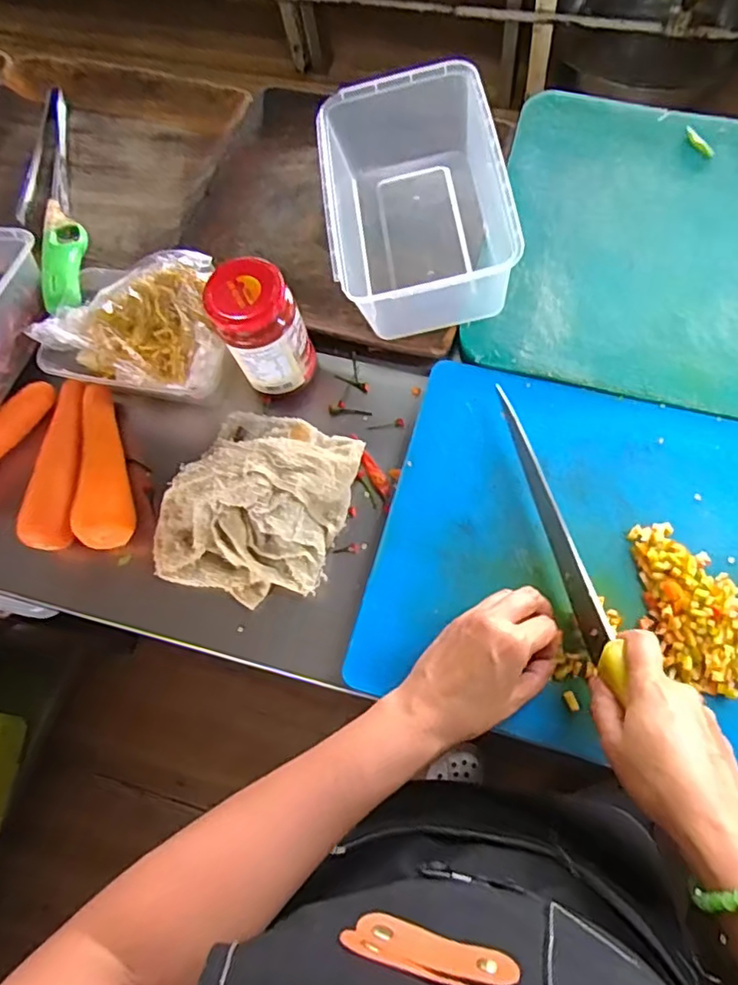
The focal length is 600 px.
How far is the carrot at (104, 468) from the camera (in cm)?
53.6
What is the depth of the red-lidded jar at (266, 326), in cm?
52.2
